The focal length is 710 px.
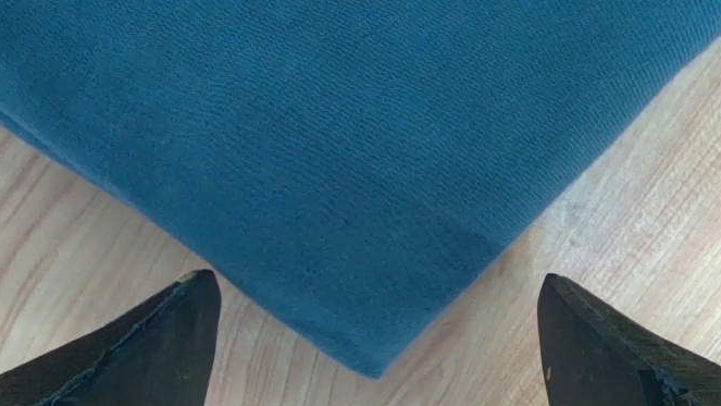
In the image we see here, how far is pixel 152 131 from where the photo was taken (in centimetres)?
13.5

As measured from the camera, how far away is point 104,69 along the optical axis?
0.433 feet

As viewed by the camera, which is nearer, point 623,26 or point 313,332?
point 623,26

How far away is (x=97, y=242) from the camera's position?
15.7cm

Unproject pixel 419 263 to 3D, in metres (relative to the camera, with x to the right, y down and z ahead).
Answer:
(0.012, 0.012, 0.143)

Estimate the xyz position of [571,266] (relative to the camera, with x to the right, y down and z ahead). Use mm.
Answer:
(49, 15, 161)

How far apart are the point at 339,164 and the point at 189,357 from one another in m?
0.04

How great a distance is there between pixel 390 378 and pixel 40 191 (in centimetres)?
9.1

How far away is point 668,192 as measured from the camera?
0.508 ft

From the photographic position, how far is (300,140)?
134 mm

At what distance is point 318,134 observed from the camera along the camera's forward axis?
0.13 metres

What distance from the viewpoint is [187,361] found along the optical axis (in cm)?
12.7

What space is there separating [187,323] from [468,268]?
5.6cm

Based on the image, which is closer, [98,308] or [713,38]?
[713,38]

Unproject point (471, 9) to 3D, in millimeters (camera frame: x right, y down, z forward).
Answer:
(20, -35, 129)

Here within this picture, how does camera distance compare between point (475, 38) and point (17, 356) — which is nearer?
point (475, 38)

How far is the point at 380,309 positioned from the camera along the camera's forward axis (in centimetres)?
14.6

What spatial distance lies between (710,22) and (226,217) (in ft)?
0.32

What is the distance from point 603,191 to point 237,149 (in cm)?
8.0

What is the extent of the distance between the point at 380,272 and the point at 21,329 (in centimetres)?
8.7

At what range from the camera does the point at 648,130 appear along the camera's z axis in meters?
0.15
